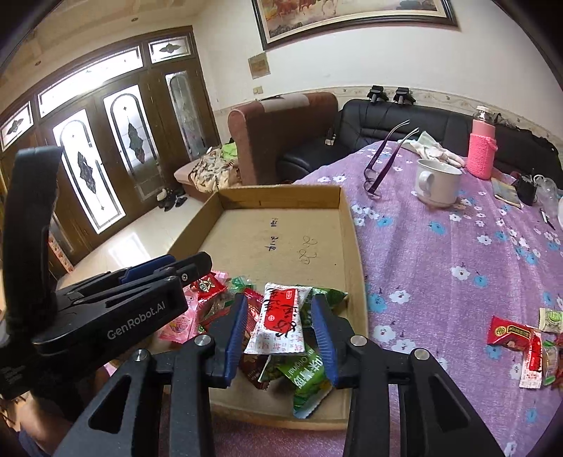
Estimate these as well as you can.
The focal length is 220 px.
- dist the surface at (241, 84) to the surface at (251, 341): 2.9 m
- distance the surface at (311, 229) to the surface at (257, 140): 1.1 m
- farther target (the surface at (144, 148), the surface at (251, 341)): the surface at (144, 148)
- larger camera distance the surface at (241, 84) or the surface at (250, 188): the surface at (241, 84)
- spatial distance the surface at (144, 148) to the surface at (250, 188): 2.9 m
